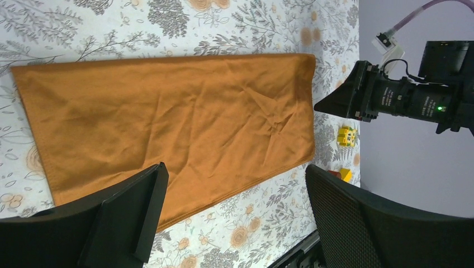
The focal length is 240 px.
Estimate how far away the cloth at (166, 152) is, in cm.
34.3
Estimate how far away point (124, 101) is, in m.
0.300
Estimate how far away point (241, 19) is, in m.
0.405
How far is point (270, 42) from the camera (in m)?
0.453
